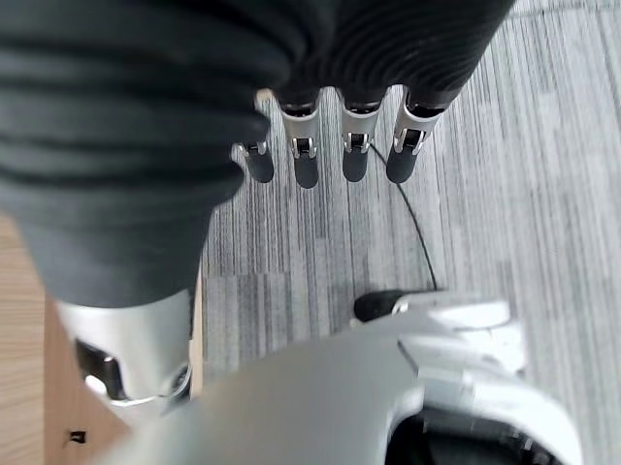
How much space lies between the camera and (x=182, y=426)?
10.3 centimetres

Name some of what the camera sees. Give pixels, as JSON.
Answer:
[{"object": "grey carpet", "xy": [544, 174]}]

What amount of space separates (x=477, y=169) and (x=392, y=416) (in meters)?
0.600

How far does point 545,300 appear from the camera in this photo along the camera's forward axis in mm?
541

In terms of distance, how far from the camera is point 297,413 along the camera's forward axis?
11.6 cm

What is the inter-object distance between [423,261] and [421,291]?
0.057 meters

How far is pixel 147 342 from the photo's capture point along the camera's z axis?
2.78 inches

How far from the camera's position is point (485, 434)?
149mm

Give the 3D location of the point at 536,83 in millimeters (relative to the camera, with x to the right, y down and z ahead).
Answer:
(478, -329, 602)

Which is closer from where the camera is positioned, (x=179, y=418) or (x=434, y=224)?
(x=179, y=418)

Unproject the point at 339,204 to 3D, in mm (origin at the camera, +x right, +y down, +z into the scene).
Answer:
(87, -88, 610)

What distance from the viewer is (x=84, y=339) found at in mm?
65

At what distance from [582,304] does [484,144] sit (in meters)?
0.336

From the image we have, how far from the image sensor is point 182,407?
107mm

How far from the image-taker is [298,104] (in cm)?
12.2

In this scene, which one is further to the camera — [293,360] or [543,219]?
[543,219]

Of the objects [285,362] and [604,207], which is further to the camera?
[604,207]

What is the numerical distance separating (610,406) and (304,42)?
0.759 metres
